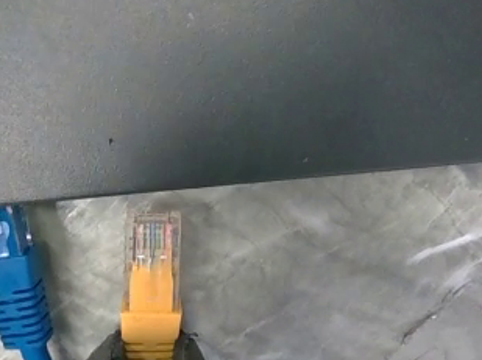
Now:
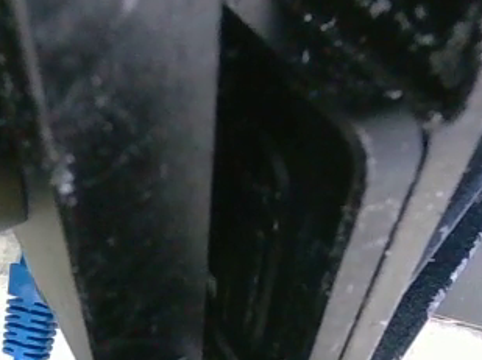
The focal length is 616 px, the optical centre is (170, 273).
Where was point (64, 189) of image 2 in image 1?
moved
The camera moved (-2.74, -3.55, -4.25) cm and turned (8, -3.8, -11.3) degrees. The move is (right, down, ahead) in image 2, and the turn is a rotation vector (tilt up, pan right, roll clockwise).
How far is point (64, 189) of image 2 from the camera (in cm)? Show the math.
Same point in image 1: it moved, so can't triangulate
Estimated depth ~ 3.4 cm
